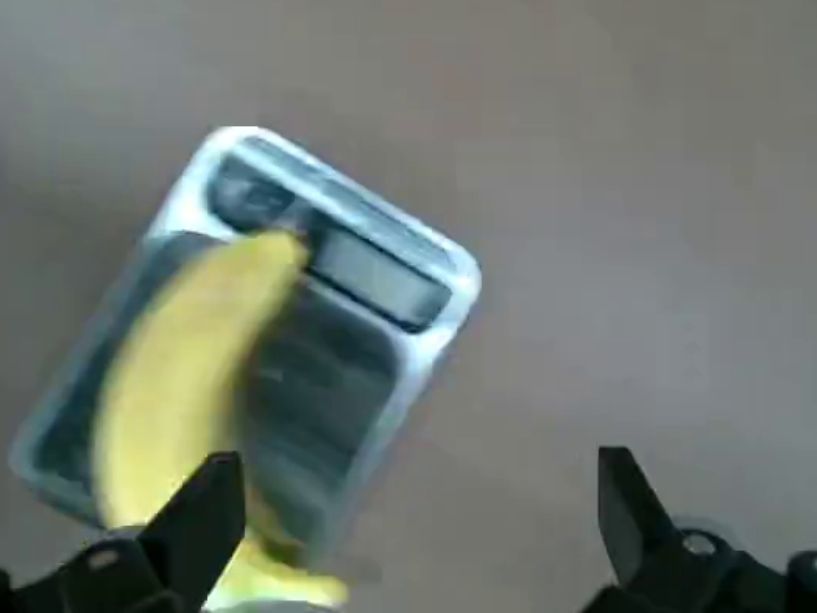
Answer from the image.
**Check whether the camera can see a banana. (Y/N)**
Y

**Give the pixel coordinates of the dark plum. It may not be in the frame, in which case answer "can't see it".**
can't see it

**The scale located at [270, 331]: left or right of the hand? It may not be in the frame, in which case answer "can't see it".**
left

